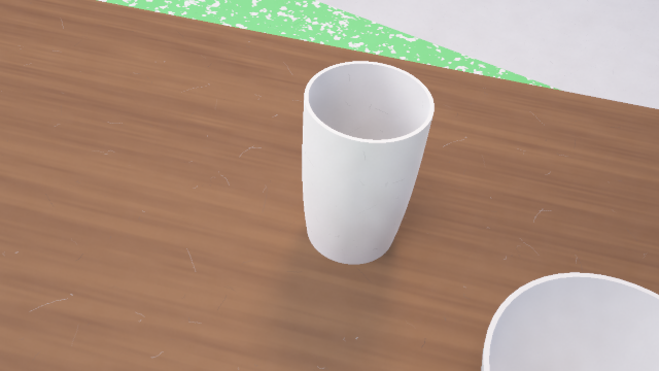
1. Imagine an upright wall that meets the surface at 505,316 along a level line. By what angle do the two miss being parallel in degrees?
Around 14 degrees.
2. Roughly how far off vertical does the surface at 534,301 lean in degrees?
Around 17 degrees.
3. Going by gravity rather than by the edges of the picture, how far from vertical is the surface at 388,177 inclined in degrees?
Around 1 degree.
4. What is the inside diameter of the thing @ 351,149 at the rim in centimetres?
Around 5.1 centimetres.
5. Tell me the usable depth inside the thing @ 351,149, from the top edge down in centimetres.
Around 8.2 centimetres.
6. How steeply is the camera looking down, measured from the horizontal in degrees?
Around 46 degrees.
